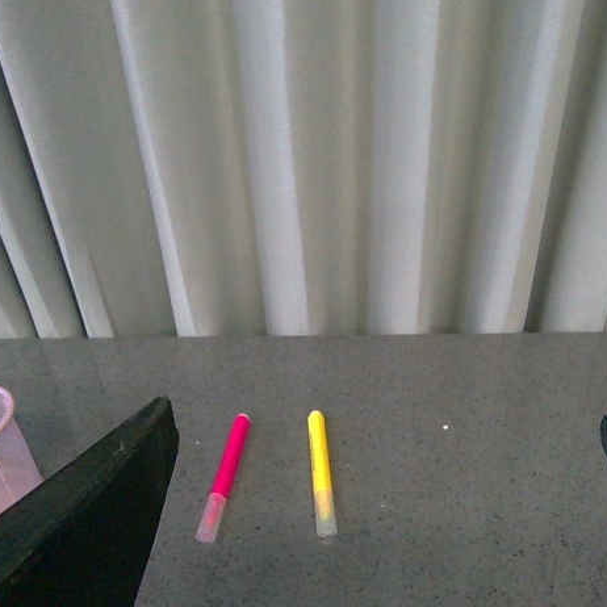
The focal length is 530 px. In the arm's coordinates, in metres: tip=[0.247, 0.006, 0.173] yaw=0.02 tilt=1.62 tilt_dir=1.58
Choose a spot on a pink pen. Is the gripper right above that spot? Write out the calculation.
Pink pen: at (212, 515)
Where the gripper would land: below the picture
Gap right in the picture ≈ -0.117 m
Gap up in the picture ≈ 0.213 m
Picture right, in the arm's axes = (cos(yaw), sin(yaw)) = (cos(0.02), sin(0.02)) = (1.000, 0.020)
Picture up, in the arm's axes = (-sin(yaw), cos(yaw)) = (-0.020, 1.000)
Move = gap right * picture right + gap up * picture up = -0.117 * (1.000, 0.020) + 0.213 * (-0.020, 1.000) = (-0.121, 0.211) m
Target = tip + move = (0.247, 0.006) + (-0.121, 0.211) = (0.126, 0.217) m
Length of the move = sqrt((-0.121)^2 + 0.211^2) = 0.243 m
Lined up (within 0.02 m)? 0.243 >= 0.02, so no
